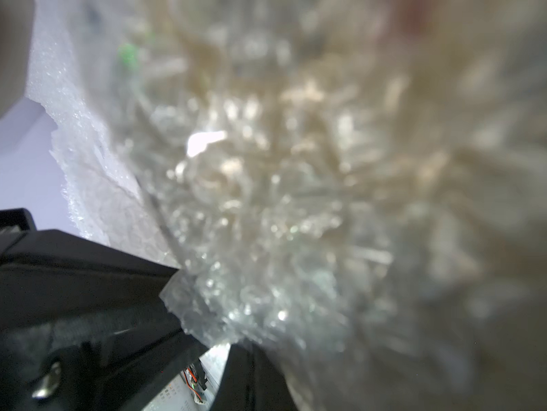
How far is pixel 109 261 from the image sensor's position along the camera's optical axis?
70 millimetres

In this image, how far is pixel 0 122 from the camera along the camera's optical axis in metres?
0.375

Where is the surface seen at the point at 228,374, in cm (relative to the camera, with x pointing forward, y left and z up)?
(6.6, 1.3, -4.6)

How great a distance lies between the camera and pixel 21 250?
5.7cm

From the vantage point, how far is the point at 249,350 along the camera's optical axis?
0.250ft

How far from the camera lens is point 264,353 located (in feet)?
0.245

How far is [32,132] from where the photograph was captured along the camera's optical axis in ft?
1.340

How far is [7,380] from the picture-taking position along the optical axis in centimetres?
5.8

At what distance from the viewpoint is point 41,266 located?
0.059 metres

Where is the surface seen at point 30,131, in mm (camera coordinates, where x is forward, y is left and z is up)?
(407, 483, 138)

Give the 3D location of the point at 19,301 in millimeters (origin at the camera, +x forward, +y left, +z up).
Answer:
(54, 67, -24)

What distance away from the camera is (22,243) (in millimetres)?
58
